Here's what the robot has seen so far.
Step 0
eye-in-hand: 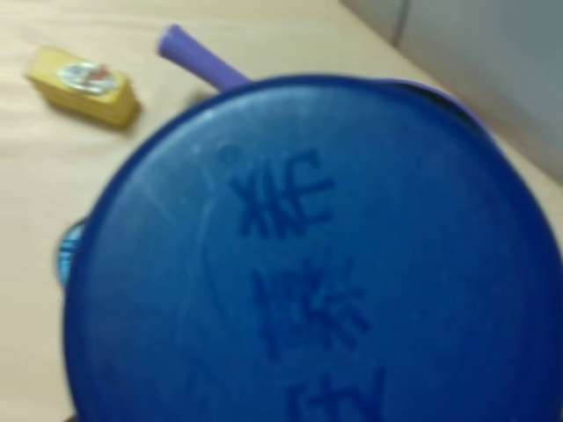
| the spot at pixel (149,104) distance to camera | 0.385 meters |
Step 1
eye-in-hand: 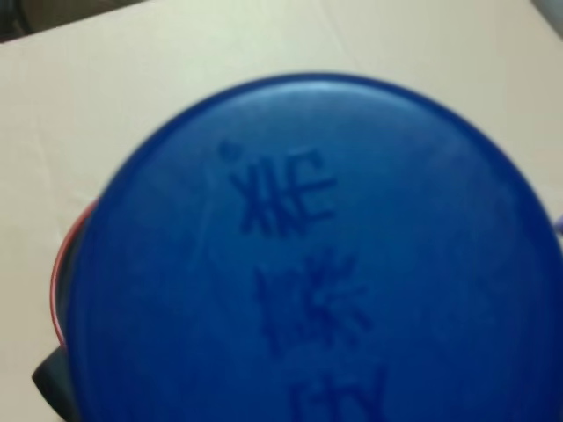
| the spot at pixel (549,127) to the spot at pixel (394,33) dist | 0.157 meters |
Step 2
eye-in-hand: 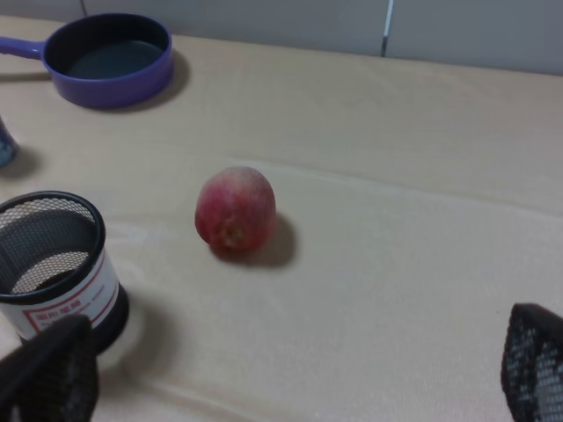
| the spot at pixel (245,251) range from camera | 0.466 meters |
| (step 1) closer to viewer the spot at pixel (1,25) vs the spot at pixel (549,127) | The spot at pixel (549,127) |
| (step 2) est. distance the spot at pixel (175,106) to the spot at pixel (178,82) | 0.046 meters |
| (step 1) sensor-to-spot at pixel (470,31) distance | 0.496 meters |
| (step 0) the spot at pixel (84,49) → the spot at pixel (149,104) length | 0.068 meters |
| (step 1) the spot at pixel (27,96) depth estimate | 0.457 meters |
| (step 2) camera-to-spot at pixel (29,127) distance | 0.569 meters |
